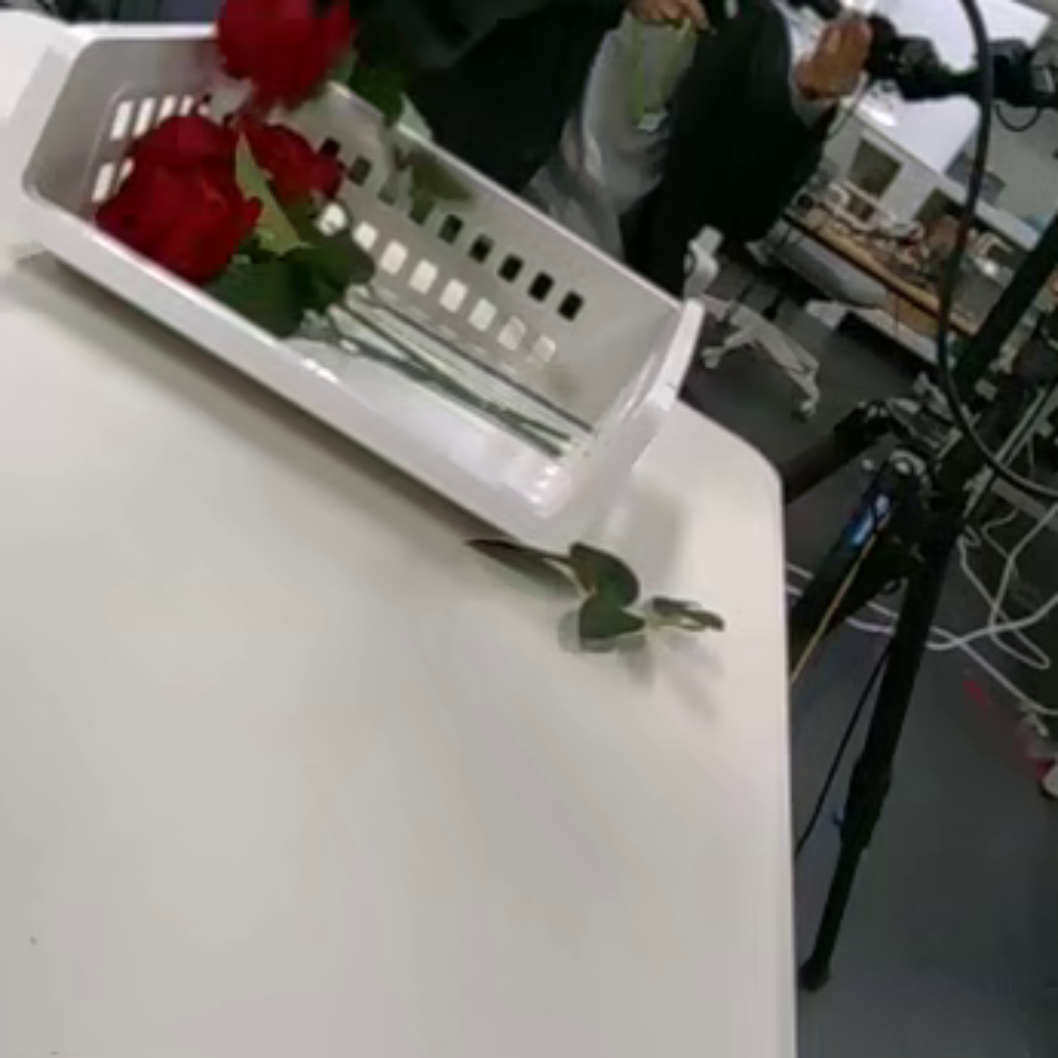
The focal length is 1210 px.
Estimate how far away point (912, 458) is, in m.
1.23
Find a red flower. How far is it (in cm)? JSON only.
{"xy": [283, 41], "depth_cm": 67.0}
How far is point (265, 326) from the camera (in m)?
0.70
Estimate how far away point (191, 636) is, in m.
0.48
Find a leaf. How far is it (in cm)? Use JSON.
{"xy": [599, 575], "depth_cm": 69.2}
